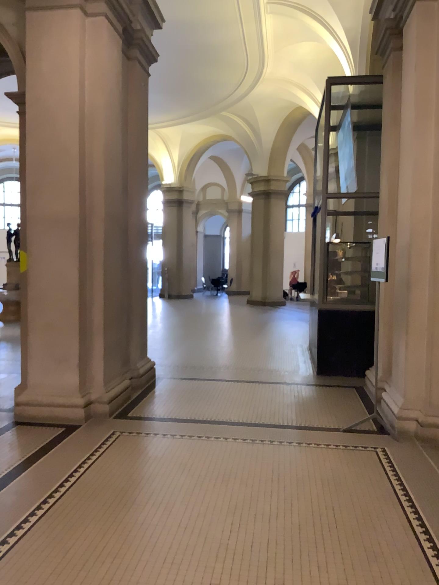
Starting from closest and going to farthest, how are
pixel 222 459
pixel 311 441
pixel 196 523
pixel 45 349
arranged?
pixel 196 523
pixel 222 459
pixel 311 441
pixel 45 349

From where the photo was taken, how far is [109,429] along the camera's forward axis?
4508mm

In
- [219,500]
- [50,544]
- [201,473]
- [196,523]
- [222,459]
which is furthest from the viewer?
[222,459]

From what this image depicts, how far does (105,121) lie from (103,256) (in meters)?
1.35

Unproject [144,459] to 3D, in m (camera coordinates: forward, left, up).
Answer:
(3.86, 0.59, -1.36)

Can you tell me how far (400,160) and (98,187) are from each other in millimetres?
2910

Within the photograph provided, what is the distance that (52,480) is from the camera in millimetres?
3459

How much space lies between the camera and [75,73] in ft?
15.5

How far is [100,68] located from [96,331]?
8.50 feet

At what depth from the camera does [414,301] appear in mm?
4438

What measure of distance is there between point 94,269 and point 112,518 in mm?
2574

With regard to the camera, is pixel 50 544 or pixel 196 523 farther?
pixel 196 523

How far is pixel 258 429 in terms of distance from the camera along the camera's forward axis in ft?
14.9

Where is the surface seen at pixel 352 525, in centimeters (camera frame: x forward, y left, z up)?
(292, -79, -143)

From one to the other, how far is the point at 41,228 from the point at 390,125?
140 inches

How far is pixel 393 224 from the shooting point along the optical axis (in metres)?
4.75

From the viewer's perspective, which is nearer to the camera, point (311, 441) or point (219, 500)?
point (219, 500)

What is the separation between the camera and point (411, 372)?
448cm

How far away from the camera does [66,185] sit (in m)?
4.80

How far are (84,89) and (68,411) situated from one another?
312cm

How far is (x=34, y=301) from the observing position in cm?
476

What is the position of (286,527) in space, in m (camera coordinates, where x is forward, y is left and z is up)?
(2.89, -0.40, -1.42)
